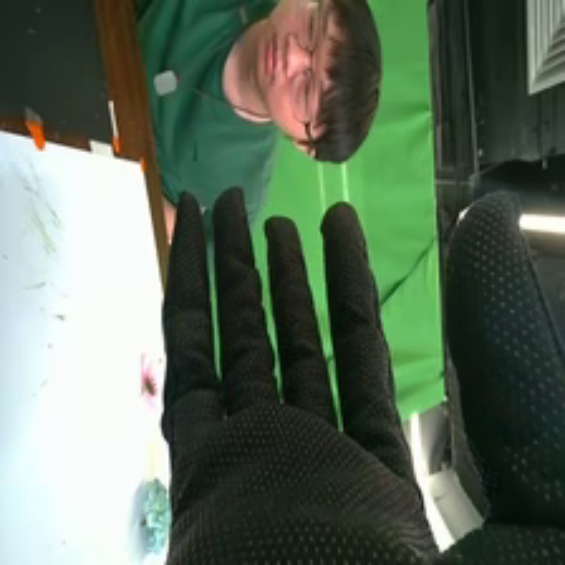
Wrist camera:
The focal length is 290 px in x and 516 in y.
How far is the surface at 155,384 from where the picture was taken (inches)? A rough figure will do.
about 14 in
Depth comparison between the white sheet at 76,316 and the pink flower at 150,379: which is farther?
the pink flower
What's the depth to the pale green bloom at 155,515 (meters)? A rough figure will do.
about 0.31 m
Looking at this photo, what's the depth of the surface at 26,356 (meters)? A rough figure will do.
about 0.20 m
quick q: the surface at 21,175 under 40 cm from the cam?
yes
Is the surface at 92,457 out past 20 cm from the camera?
yes
